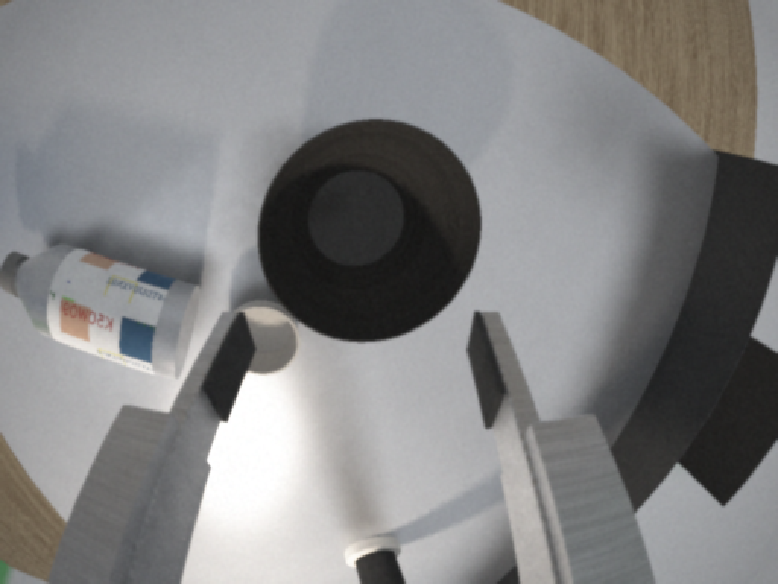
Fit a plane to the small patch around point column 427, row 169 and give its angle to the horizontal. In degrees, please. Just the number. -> 62
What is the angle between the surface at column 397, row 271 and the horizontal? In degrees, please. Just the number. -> 56
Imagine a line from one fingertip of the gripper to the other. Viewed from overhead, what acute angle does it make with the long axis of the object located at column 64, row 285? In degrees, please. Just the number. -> 24
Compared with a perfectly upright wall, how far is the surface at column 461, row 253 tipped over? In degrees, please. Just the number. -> 17
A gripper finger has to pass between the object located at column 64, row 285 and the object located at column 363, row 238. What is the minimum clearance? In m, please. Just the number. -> 0.054
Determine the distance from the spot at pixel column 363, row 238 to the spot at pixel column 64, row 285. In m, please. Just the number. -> 0.204
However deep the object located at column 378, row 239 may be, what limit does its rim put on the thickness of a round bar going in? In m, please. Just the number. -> 0.125
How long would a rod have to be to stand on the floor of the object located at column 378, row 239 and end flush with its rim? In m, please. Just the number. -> 0.057
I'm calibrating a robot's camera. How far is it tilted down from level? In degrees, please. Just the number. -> 61
